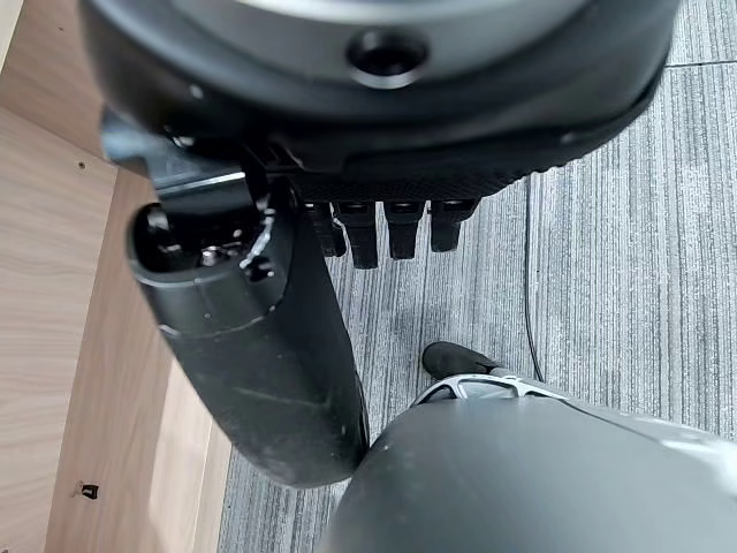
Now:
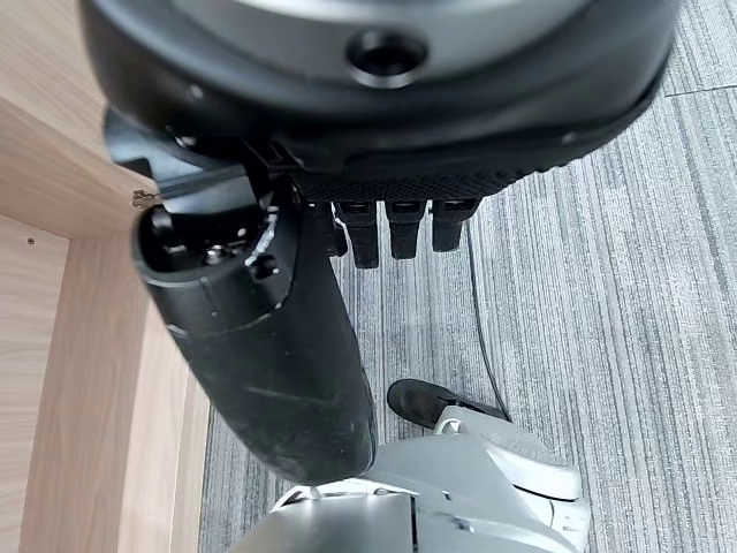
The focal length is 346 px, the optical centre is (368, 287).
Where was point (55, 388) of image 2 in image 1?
[99, 313]
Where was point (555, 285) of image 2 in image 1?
[615, 262]
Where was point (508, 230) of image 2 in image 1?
[572, 200]
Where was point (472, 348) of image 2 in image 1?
[516, 319]
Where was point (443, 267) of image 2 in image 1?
[496, 233]
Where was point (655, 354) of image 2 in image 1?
[711, 344]
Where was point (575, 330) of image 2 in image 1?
[629, 311]
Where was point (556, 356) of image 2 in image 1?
[605, 335]
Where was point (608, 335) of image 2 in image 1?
[664, 320]
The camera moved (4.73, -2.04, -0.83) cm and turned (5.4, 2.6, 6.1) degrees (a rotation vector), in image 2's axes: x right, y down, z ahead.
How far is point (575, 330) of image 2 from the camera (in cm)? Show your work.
Match in image 1: (629, 311)
Lens distortion: small
Corrected for the turn = (629, 311) rotated by (-5.4, -2.6, -6.1) degrees = (610, 316)
Parallax in x = 610 - 575 = 35 px
Pixels from centre = 610 - 368 = 242 px
Depth = (focal length × move right - pixels from centre × move ahead) / parallax = (346 × 4.73 - 242 × (-0.83)) / 35 = (1636.58 - (-200.86)) / 35 = 1837.44 / 35 = 52.5 cm
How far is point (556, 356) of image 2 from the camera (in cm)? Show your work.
Match in image 1: (605, 335)
Lens distortion: small
Corrected for the turn = (605, 335) rotated by (-5.4, -2.6, -6.1) degrees = (591, 342)
Parallax in x = 591 - 556 = 35 px
Pixels from centre = 591 - 368 = 223 px
Depth = (focal length × move right - pixels from centre × move ahead) / parallax = (346 × 4.73 - 223 × (-0.83)) / 35 = (1636.58 - (-185.09)) / 35 = 1821.67 / 35 = 52.0 cm
